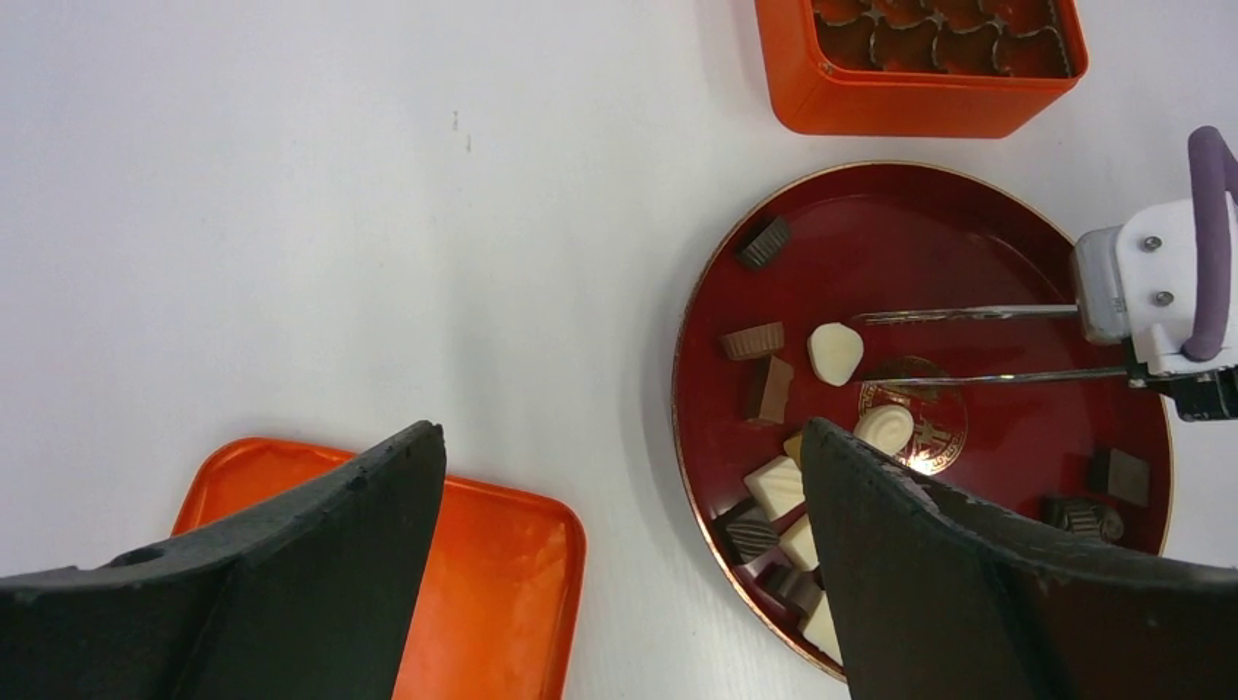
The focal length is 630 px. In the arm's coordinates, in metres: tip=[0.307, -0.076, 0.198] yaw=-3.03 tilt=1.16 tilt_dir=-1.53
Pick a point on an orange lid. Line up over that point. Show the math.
Orange lid: pixel (488, 648)
Going straight down, the gripper lands at: (570, 482)
Offset right in the picture ≈ -0.038 m
Offset up in the picture ≈ -0.078 m
Picture right, in the arm's axes = (cos(yaw), sin(yaw)) = (cos(-3.03), sin(-3.03)) = (-0.994, -0.111)
Picture up, in the arm's axes = (-sin(yaw), cos(yaw)) = (0.111, -0.994)
Move = offset right * picture right + offset up * picture up = -0.038 * (-0.994, -0.111) + (-0.078) * (0.111, -0.994) = (0.029, 0.082) m
Goal = tip + move = (0.307, -0.076) + (0.029, 0.082) = (0.336, 0.006) m
Distance to move = sqrt(0.029^2 + 0.082^2) = 0.087 m
Already lined up (within 0.02 m)? 0.087 >= 0.02, so no
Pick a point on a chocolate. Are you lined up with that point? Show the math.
Chocolate: pixel (771, 382)
Going straight down, the gripper lands at: (570, 482)
Offset right in the picture ≈ 0.103 m
Offset up in the picture ≈ 0.051 m
Picture right, in the arm's axes = (cos(yaw), sin(yaw)) = (cos(-3.03), sin(-3.03)) = (-0.994, -0.111)
Picture up, in the arm's axes = (-sin(yaw), cos(yaw)) = (0.111, -0.994)
Move = offset right * picture right + offset up * picture up = 0.103 * (-0.994, -0.111) + 0.051 * (0.111, -0.994) = (-0.097, -0.062) m
Goal = tip + move = (0.307, -0.076) + (-0.097, -0.062) = (0.210, -0.138) m
Distance to move = sqrt((-0.097)^2 + (-0.062)^2) = 0.115 m
Lined up (within 0.02 m)? 0.115 >= 0.02, so no
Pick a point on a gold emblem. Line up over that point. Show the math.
Gold emblem: pixel (930, 452)
Going straight down, the gripper lands at: (570, 482)
Offset right in the picture ≈ 0.206 m
Offset up in the picture ≈ 0.017 m
Picture right, in the arm's axes = (cos(yaw), sin(yaw)) = (cos(-3.03), sin(-3.03)) = (-0.994, -0.111)
Picture up, in the arm's axes = (-sin(yaw), cos(yaw)) = (0.111, -0.994)
Move = offset right * picture right + offset up * picture up = 0.206 * (-0.994, -0.111) + 0.017 * (0.111, -0.994) = (-0.203, -0.040) m
Goal = tip + move = (0.307, -0.076) + (-0.203, -0.040) = (0.104, -0.116) m
Distance to move = sqrt((-0.203)^2 + (-0.040)^2) = 0.207 m
Already lined up (within 0.02 m)? 0.207 >= 0.02, so no
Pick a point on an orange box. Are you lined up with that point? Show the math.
Orange box: pixel (827, 98)
Going straight down, the gripper lands at: (570, 482)
Offset right in the picture ≈ 0.143 m
Offset up in the picture ≈ 0.219 m
Picture right, in the arm's axes = (cos(yaw), sin(yaw)) = (cos(-3.03), sin(-3.03)) = (-0.994, -0.111)
Picture up, in the arm's axes = (-sin(yaw), cos(yaw)) = (0.111, -0.994)
Move = offset right * picture right + offset up * picture up = 0.143 * (-0.994, -0.111) + 0.219 * (0.111, -0.994) = (-0.118, -0.234) m
Goal = tip + move = (0.307, -0.076) + (-0.118, -0.234) = (0.189, -0.310) m
Distance to move = sqrt((-0.118)^2 + (-0.234)^2) = 0.262 m
Lined up (within 0.02 m)? 0.262 >= 0.02, so no
